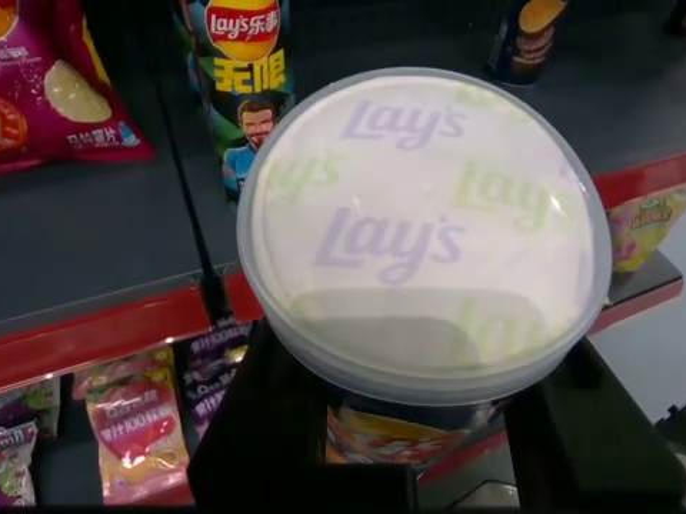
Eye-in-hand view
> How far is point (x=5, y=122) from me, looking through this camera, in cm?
Approx. 37.8 cm
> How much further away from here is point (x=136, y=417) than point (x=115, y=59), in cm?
Approx. 14.6 cm
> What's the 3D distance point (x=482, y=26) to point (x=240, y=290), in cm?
Approx. 50.7 cm
